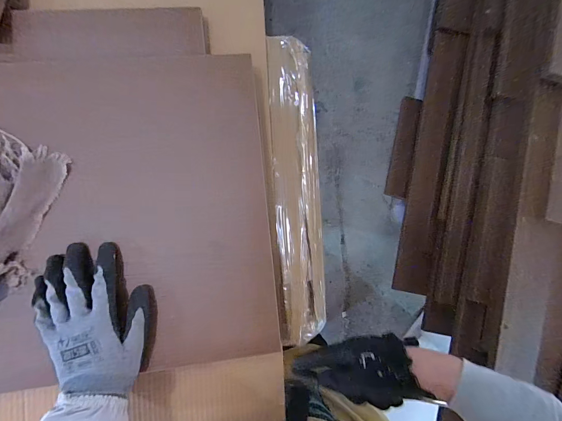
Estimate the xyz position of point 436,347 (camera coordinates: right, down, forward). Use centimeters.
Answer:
(46.0, 40.6, 86.9)

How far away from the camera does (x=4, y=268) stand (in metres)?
0.33

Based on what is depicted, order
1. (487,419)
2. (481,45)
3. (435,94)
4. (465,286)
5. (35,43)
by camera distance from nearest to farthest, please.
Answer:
(487,419)
(35,43)
(465,286)
(481,45)
(435,94)

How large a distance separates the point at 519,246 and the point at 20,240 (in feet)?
2.30

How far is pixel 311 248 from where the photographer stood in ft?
1.36

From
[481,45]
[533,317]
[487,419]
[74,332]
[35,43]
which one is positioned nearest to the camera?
[487,419]

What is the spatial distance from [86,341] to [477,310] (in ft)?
2.00

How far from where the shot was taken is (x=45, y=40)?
375mm

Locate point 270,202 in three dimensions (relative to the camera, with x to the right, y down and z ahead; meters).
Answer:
(-0.014, -0.012, 0.406)

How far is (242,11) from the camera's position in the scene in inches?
16.77

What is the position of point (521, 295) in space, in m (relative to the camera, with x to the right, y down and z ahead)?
(0.393, 0.140, 0.480)

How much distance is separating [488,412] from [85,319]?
0.41 m

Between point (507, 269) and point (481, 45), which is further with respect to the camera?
point (481, 45)

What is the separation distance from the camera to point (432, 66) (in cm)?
84.0

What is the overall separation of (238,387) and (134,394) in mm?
130

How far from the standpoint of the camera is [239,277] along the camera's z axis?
1.234 ft

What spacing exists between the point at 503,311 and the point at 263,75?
53.6 centimetres

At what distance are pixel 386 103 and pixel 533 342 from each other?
994 millimetres

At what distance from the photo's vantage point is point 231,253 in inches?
14.77

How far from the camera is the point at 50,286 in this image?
0.32 metres

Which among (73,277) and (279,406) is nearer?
(73,277)

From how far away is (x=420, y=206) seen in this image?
2.569ft

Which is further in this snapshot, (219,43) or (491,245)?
(491,245)
